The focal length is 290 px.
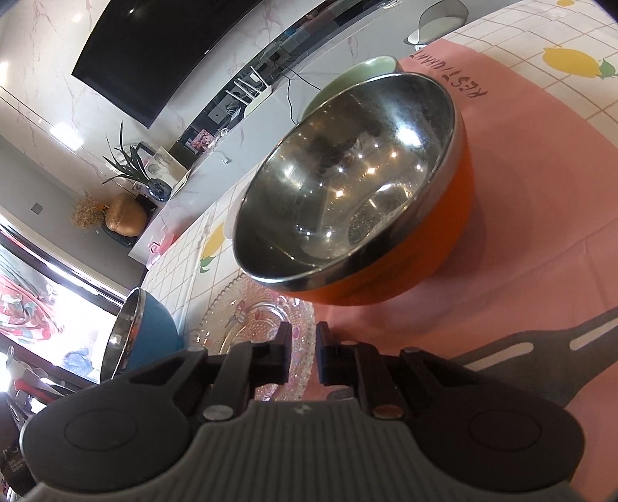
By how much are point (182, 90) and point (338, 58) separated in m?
0.89

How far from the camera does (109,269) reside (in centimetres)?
202.9

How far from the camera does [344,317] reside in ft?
0.52

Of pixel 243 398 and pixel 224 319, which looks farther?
pixel 224 319

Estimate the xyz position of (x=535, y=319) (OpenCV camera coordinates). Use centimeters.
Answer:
(9.4, 2.4, 8.8)

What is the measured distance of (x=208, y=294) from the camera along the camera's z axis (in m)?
0.30

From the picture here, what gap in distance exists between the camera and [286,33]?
1.11 meters

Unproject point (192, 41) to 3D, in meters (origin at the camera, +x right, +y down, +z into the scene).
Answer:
(-0.540, -1.060, 1.026)

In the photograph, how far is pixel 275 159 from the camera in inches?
6.72

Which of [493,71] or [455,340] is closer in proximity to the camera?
[455,340]

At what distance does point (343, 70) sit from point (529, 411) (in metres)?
1.33

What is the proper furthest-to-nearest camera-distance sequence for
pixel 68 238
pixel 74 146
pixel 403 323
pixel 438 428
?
pixel 68 238 → pixel 74 146 → pixel 403 323 → pixel 438 428

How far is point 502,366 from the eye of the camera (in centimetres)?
9.0

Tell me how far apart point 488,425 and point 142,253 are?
7.764 ft

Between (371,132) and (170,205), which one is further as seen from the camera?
(170,205)

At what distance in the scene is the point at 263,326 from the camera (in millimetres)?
183

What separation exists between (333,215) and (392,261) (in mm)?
79

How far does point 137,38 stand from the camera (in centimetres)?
95.3

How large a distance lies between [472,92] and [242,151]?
53.95 inches

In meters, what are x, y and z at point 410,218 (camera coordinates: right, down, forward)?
(0.031, -0.012, 0.080)

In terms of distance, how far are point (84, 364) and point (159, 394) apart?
9.915 ft

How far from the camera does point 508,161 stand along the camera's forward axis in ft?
0.42

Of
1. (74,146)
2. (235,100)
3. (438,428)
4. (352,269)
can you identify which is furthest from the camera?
(74,146)
